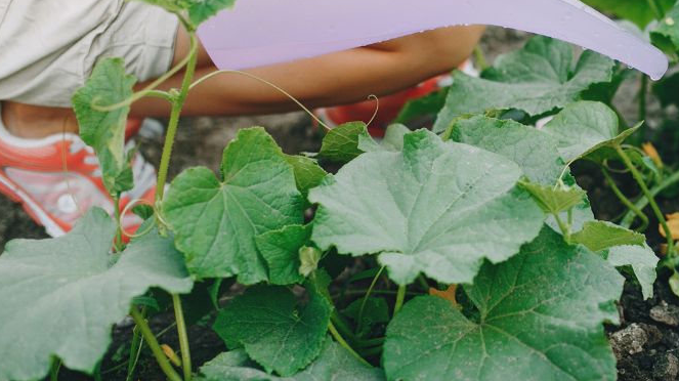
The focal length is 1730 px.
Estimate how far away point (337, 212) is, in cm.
108.0
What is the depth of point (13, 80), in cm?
128.1
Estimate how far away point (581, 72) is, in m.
1.33
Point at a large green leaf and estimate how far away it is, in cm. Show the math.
Location: (427, 209)
Endpoints: (310, 199), (542, 214)
Span in pixels = sqrt((542 - 310)^2 + (214 - 199)^2) = 232 px
True span: about 14.6 cm
Distance = focal length * true span / span in pixels = 1730 * 14.6 / 232 = 108.9 cm
